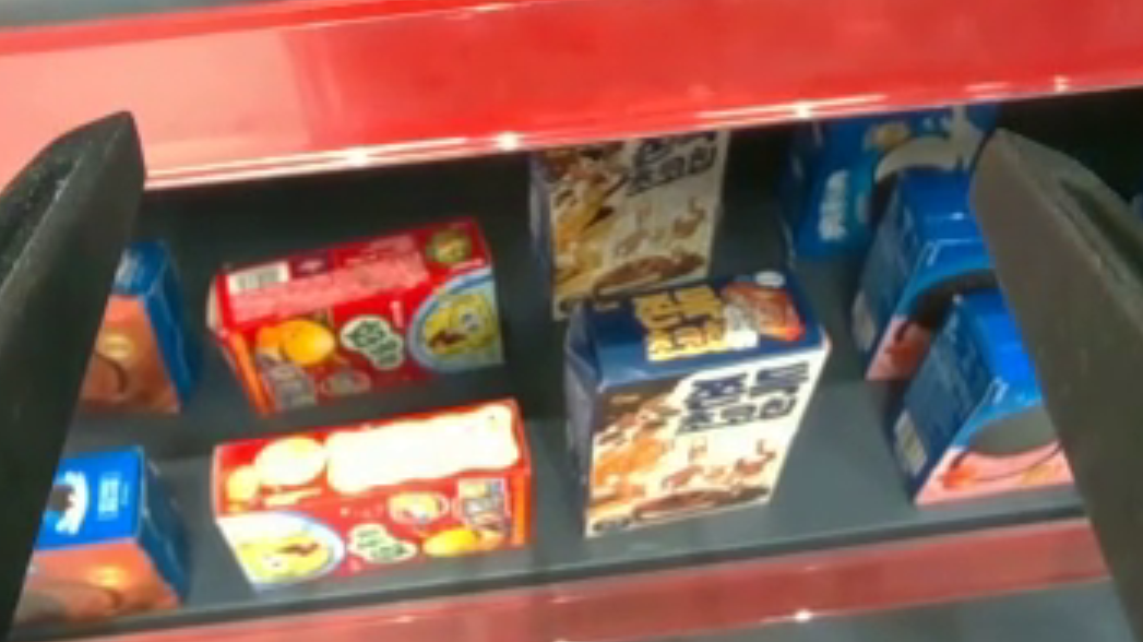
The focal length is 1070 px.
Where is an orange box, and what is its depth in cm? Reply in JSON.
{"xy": [388, 492], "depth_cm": 52.6}
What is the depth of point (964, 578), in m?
0.618
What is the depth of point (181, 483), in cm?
61.1
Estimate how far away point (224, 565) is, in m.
0.582
